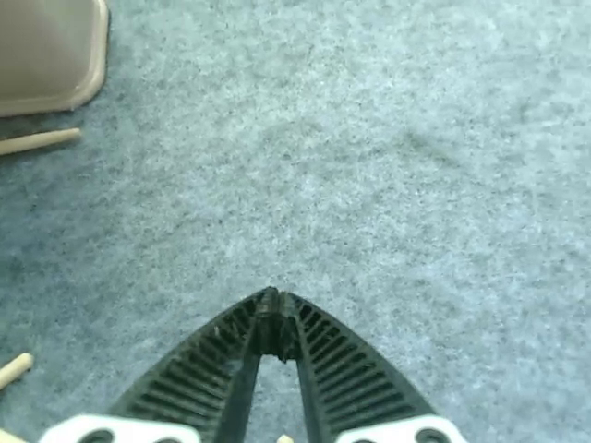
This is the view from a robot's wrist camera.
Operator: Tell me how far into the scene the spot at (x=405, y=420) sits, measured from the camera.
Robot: around 77 mm
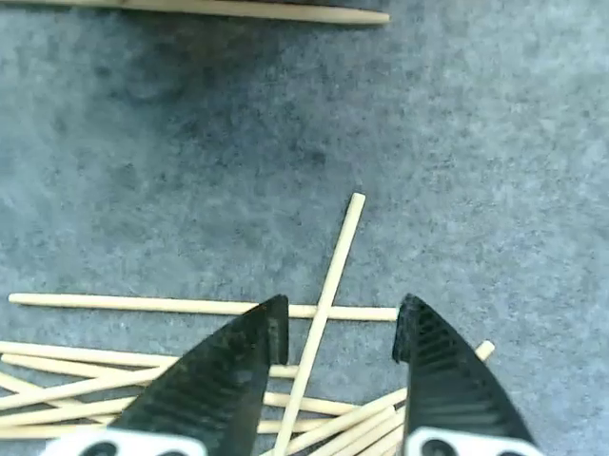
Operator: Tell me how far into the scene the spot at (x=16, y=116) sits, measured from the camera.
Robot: around 191 mm
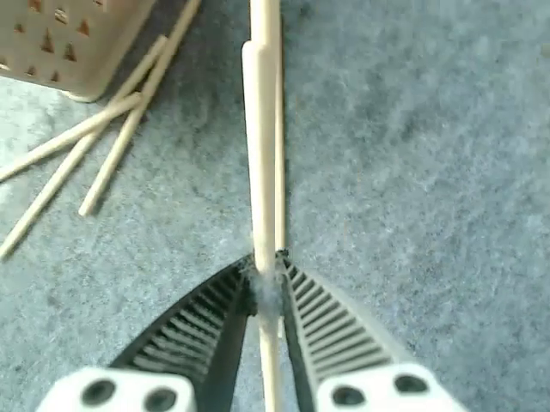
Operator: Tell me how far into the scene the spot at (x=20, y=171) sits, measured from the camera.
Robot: around 251 mm
